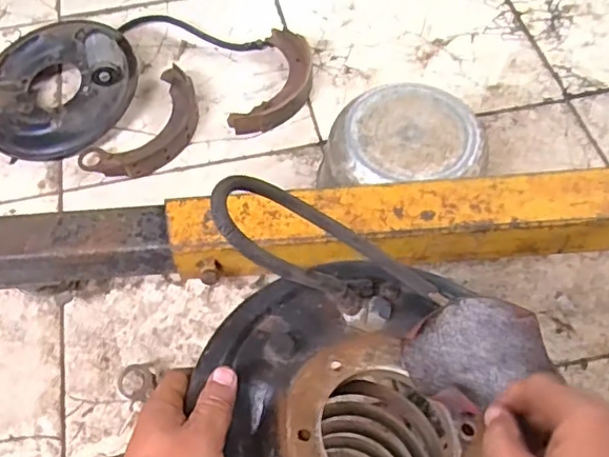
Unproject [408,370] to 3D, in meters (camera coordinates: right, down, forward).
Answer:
(0.075, 0.103, 0.445)

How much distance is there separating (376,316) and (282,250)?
0.697ft

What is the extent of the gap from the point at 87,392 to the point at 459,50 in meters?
0.780

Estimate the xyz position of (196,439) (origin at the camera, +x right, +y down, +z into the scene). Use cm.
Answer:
(-6.4, 12.5, 35.5)

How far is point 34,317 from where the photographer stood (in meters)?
0.791

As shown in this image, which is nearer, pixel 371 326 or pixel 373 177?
pixel 371 326

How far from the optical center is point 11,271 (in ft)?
2.179

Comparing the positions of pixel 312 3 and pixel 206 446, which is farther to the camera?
pixel 312 3

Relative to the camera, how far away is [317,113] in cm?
96.4

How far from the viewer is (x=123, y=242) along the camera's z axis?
65.8 cm

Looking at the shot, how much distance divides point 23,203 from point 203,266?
0.385 meters

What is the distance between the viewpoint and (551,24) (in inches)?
41.24

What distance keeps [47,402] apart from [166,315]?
7.02 inches

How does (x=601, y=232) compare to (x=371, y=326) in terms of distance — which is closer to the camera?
(x=371, y=326)

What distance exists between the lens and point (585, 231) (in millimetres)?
679

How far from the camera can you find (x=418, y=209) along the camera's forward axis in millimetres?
675

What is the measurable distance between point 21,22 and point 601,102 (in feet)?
3.272

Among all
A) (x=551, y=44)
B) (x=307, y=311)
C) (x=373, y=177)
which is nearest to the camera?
(x=307, y=311)

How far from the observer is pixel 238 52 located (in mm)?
1036

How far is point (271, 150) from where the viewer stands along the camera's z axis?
3.039 ft

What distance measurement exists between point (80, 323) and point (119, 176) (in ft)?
0.747

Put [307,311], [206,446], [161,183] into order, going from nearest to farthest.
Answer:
[206,446] → [307,311] → [161,183]

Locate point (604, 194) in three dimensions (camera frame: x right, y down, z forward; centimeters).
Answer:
(32.5, -3.7, 68.0)
